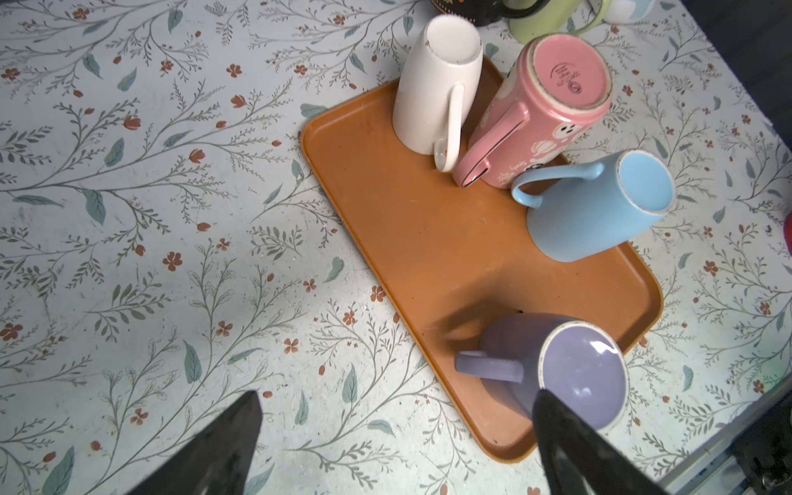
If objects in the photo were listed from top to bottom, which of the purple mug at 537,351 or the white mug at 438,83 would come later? the purple mug
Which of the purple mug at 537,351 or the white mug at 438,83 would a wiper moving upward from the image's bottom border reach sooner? the purple mug
